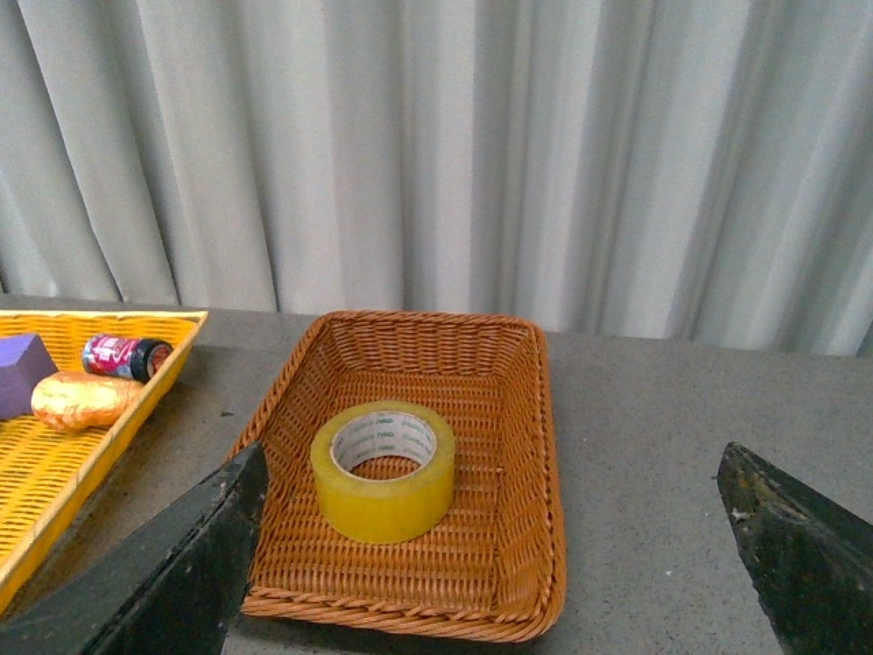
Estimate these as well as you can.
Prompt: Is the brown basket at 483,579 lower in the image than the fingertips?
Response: yes

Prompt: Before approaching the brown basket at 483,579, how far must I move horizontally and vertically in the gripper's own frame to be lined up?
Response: 24 millimeters to the right, 267 millimeters down

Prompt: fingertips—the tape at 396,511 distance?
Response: 303 millimeters

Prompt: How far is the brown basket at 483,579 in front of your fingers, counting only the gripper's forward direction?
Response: 165 millimeters

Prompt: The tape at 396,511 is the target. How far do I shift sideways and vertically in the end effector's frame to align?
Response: 37 millimeters to the left, 230 millimeters down

